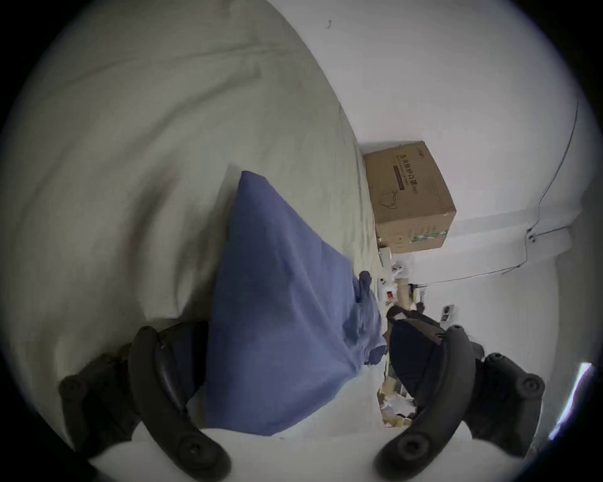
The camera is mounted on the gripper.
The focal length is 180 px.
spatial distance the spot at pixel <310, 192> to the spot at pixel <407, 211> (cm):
85.9
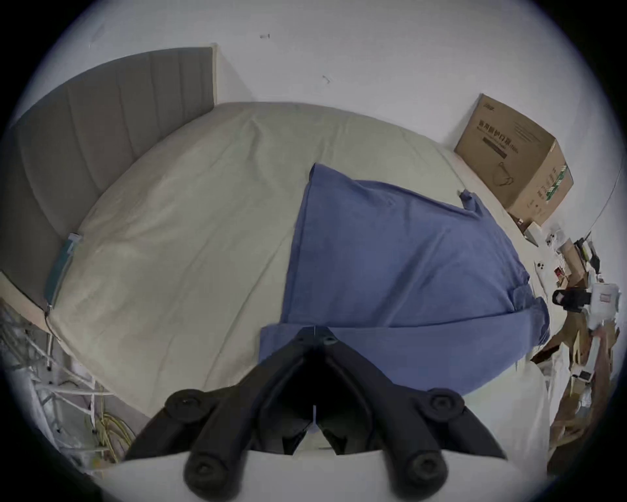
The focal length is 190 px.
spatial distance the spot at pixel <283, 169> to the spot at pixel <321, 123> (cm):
38.8
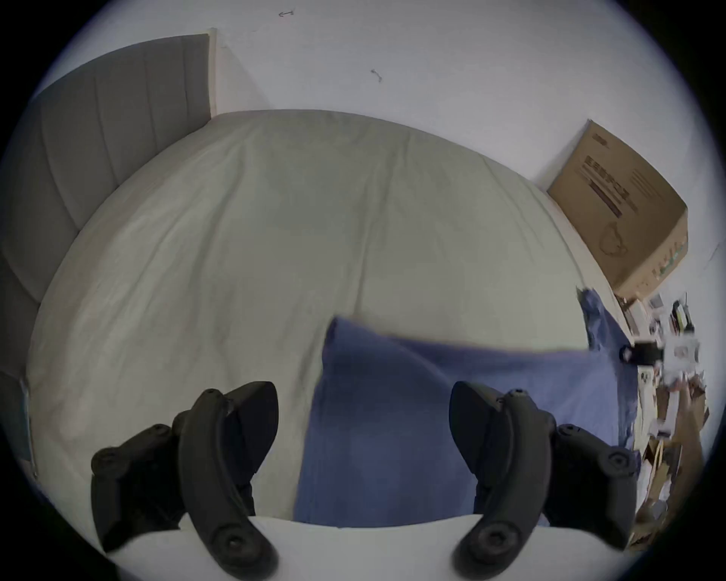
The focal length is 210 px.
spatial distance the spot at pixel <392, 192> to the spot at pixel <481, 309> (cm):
19.6
